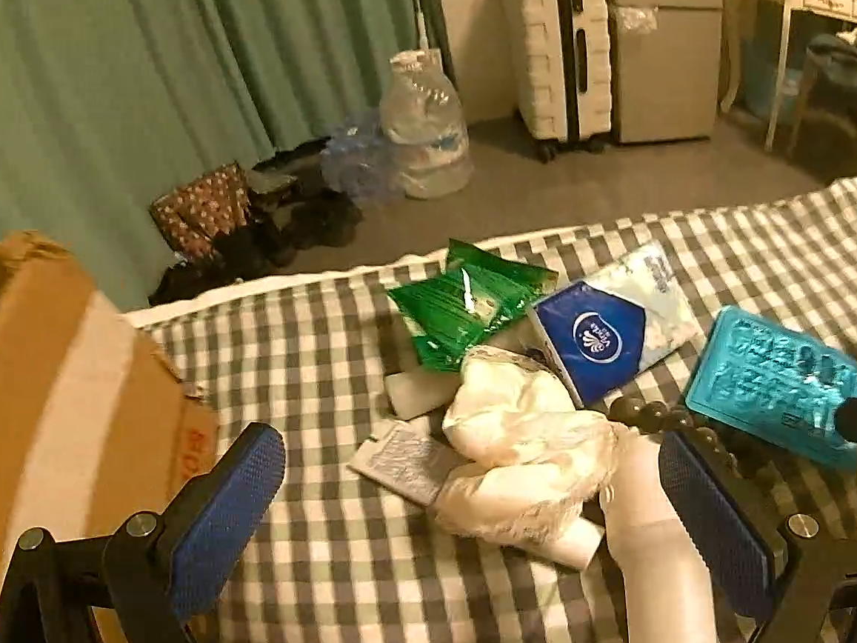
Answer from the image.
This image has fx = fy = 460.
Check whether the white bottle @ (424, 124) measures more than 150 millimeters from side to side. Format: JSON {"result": true}
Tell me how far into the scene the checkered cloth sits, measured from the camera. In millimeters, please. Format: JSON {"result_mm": 146}
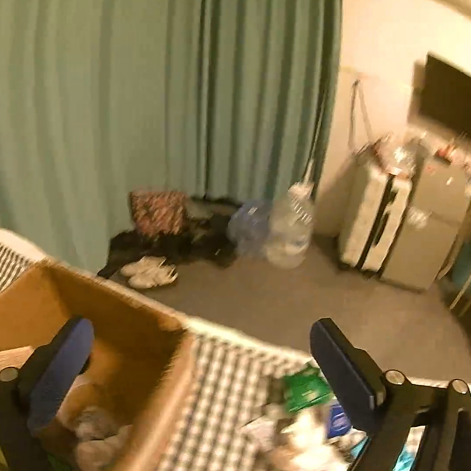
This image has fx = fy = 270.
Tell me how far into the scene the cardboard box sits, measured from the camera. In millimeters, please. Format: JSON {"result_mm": 320}
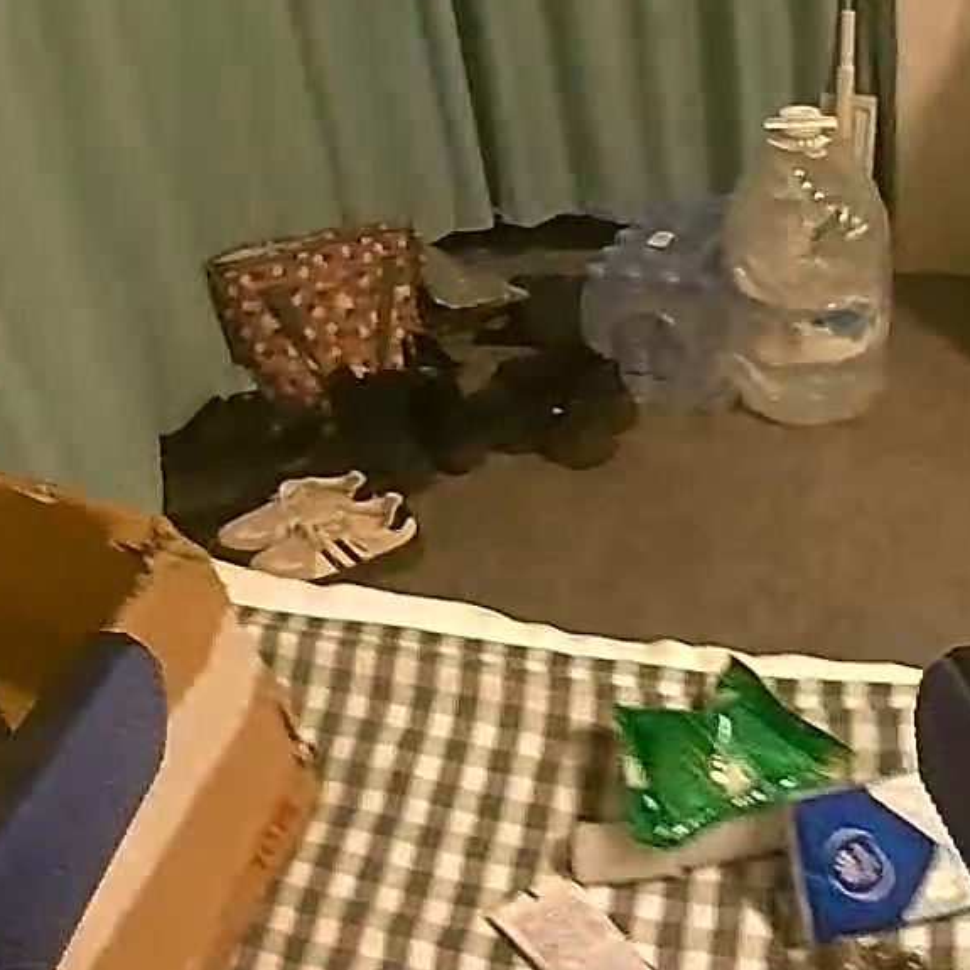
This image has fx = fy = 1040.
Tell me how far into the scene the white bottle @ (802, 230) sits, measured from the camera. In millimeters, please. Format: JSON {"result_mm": 1361}
